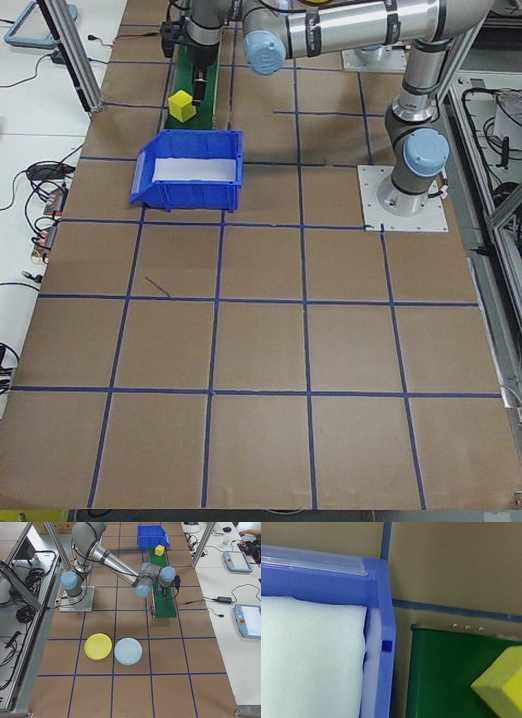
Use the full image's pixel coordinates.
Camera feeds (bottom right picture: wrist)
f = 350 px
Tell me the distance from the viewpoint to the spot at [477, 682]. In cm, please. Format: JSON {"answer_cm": 35.4}
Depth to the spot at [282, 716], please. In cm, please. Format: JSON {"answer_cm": 35.6}
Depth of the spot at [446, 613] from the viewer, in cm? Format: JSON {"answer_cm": 44.4}
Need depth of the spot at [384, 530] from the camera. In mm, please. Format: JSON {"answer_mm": 450}
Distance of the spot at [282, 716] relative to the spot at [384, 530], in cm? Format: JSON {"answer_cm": 25.3}
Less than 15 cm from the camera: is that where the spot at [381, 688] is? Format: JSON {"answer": false}
